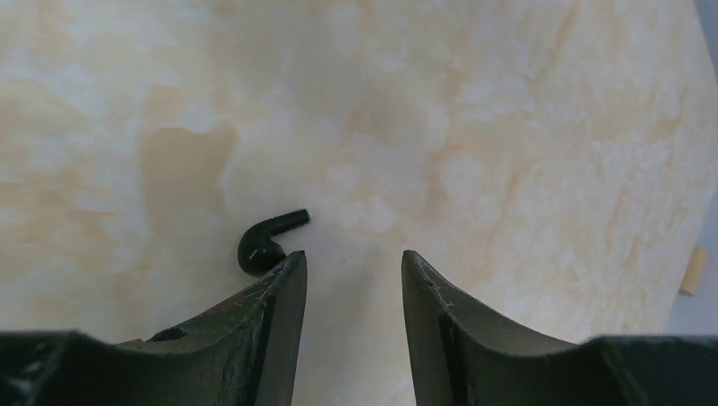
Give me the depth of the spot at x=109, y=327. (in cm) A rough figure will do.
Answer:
approx. 12 centimetres
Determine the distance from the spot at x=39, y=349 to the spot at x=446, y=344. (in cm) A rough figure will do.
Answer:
approx. 7 centimetres
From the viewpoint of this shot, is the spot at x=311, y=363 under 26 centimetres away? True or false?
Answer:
true
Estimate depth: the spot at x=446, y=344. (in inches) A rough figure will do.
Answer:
approx. 3 inches
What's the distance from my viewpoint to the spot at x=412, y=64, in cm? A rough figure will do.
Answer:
approx. 17 centimetres
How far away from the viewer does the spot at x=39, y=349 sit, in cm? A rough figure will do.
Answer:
approx. 3 centimetres
